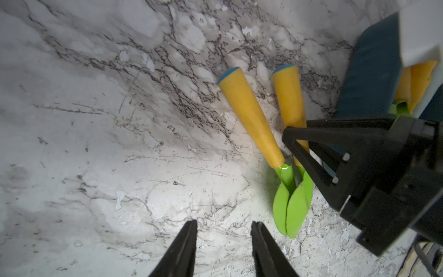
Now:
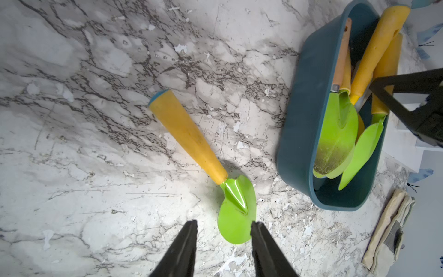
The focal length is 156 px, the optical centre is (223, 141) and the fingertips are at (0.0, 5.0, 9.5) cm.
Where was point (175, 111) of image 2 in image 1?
[244, 89]
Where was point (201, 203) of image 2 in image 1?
[250, 187]
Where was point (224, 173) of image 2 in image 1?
[281, 158]
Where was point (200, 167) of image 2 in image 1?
[253, 151]
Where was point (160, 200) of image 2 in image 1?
[215, 179]
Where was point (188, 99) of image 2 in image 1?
[249, 82]
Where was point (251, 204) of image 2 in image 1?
[306, 194]
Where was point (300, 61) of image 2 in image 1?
[354, 55]
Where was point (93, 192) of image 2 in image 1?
[160, 161]
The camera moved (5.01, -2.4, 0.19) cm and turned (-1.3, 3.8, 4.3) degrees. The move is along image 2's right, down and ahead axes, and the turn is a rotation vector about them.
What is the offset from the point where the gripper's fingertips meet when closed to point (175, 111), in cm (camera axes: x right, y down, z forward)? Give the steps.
Same point in image 1: (244, 89)
Lens distortion: small
Without the rotation = (244, 89) rotated by (1.3, -3.8, -4.3) degrees = (230, 84)
Disparity in x = 230 − 175 = 55 px
Pixels from centre = 230 − 223 = 7 px
Depth = (focal length × move right − pixels from centre × move ahead) ÷ disparity = (156 × 5.01 − 7 × 0.19) ÷ 55 = (781.56 − 1.33) ÷ 55 = 780.23 ÷ 55 = 14.2 cm
Right of the camera ≈ -4.4 cm
Down from the camera ≈ -2.5 cm
Offset = (right, down, depth) − fingertips = (-4.4, -2.5, 14.2) − (0.0, 5.0, 9.5) = (-4.4, -7.5, 4.7) cm
Between the fingers? no
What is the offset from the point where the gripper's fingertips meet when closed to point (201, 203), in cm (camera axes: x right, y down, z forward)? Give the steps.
Same point in image 1: (250, 187)
Lens distortion: small
Without the rotation = (250, 187) rotated by (1.3, -3.8, -4.3) degrees = (242, 181)
Disparity in x = 242 − 201 = 41 px
Pixels from centre = 242 − 223 = 19 px
Depth = (focal length × move right − pixels from centre × move ahead) ÷ disparity = (156 × 5.01 − 19 × 0.19) ÷ 41 = (781.56 − 3.61) ÷ 41 = 777.95 ÷ 41 = 19.0 cm
Right of the camera ≈ -2.7 cm
Down from the camera ≈ 7.1 cm
Offset = (right, down, depth) − fingertips = (-2.7, 7.1, 19.0) − (0.0, 5.0, 9.5) = (-2.7, 2.1, 9.5) cm
Between the fingers? no
